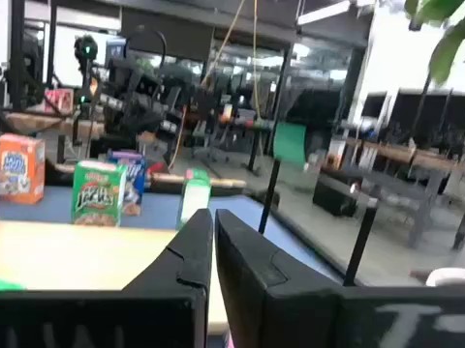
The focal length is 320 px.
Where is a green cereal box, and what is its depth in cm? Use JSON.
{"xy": [99, 180], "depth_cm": 48.5}
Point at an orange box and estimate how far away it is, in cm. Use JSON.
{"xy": [21, 149], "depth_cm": 57.3}
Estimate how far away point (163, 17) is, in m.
4.608
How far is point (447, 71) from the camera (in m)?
0.212
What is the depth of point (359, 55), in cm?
475.5
